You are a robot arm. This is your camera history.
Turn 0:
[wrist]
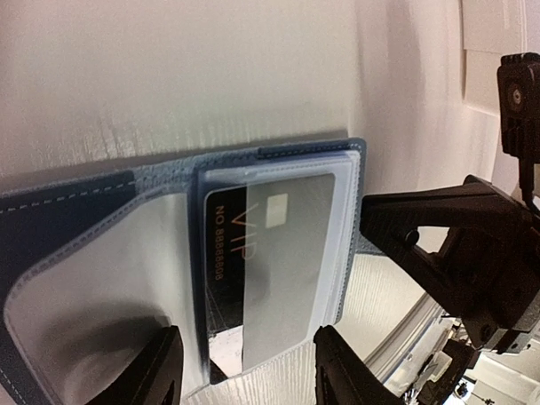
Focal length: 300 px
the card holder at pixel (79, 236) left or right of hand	left
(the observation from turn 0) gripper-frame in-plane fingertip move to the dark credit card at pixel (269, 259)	right by 9 millimeters; up by 15 millimeters
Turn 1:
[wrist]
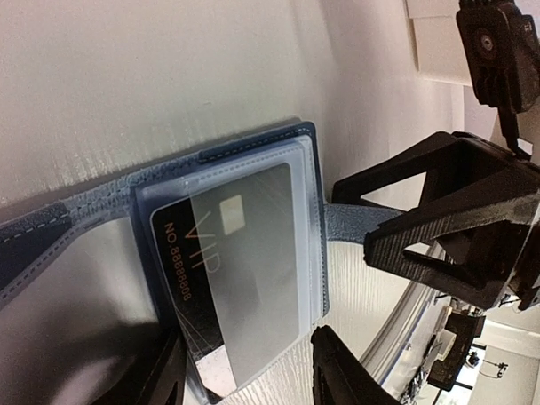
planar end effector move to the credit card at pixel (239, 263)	left by 3 millimeters; up by 20 millimeters
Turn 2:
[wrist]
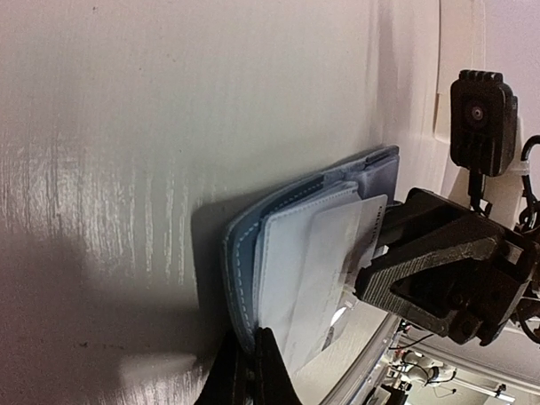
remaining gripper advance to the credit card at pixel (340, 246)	38 millimeters
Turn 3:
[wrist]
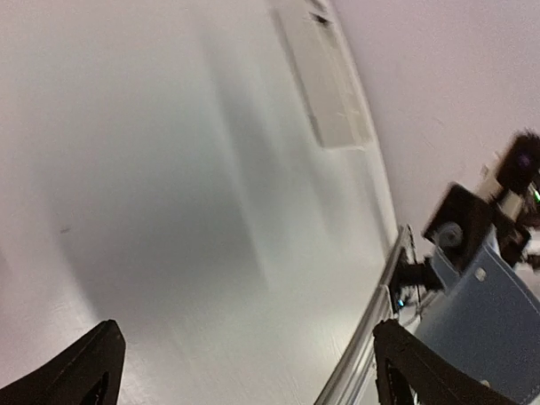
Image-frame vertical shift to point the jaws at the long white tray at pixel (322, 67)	up
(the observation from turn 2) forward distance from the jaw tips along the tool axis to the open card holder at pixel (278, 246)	9 millimeters
